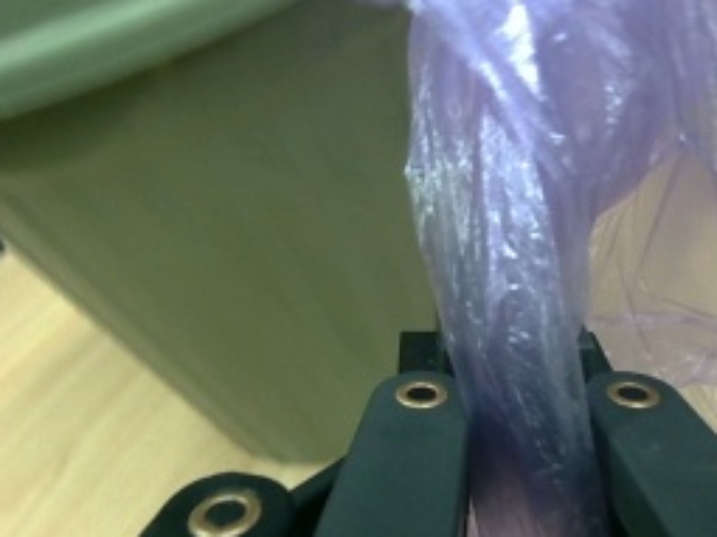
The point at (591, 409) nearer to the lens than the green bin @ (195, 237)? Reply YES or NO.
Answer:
YES
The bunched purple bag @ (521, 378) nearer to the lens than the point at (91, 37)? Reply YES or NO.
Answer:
YES
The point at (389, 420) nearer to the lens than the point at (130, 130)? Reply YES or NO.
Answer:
YES
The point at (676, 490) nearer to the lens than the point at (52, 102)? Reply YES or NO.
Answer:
YES
